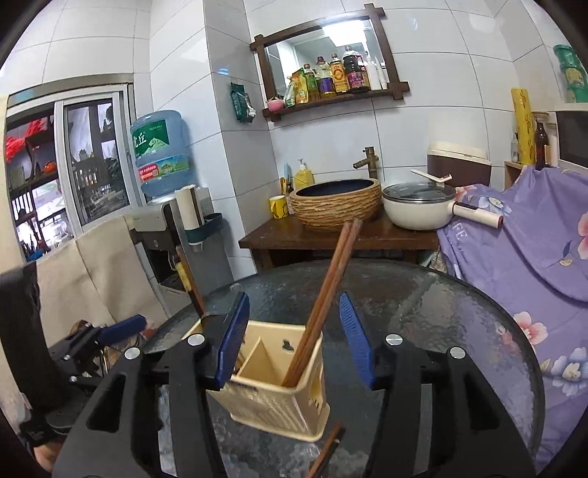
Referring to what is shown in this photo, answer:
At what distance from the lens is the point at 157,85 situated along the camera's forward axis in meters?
0.910

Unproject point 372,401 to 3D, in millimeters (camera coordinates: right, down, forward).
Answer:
(108, 225, 237)

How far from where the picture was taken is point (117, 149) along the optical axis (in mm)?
856

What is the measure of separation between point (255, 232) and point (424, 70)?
3.842 ft

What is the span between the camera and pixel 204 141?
0.925 meters

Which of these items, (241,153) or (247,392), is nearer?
(247,392)

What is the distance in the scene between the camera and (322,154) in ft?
3.738

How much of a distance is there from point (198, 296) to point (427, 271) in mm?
507

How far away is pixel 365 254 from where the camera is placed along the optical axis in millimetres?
782

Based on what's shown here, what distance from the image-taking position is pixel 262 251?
0.985 m

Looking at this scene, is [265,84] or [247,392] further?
[265,84]

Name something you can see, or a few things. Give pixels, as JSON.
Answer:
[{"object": "dark glass round table", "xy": [441, 313]}]

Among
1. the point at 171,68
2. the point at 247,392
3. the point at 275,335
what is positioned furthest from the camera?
the point at 171,68

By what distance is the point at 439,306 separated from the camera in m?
0.369

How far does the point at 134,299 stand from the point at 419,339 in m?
1.225

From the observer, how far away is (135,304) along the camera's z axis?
36.97 inches

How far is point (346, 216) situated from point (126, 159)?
1.137 m

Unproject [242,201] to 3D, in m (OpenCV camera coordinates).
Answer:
(-0.235, -0.167, 1.015)
